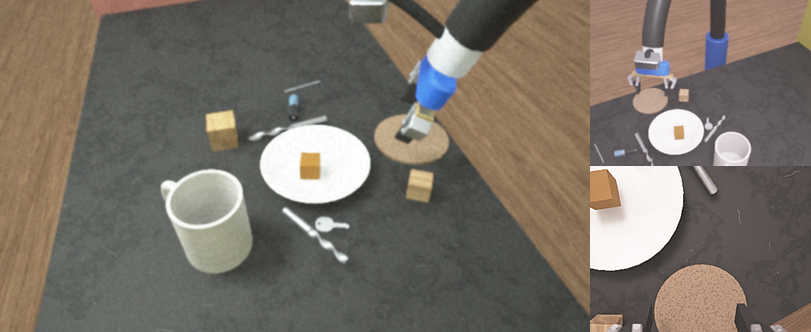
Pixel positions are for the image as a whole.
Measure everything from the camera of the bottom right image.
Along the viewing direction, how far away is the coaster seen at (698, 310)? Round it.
approx. 0.19 m
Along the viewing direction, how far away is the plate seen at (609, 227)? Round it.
approx. 0.18 m
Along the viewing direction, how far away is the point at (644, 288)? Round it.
approx. 0.19 m
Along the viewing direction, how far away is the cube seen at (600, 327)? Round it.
approx. 0.16 m
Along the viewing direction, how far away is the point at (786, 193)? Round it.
approx. 0.21 m
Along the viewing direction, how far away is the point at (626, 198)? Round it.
approx. 0.18 m
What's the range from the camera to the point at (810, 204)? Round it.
approx. 0.22 m
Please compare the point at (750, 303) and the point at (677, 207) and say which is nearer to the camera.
the point at (677, 207)
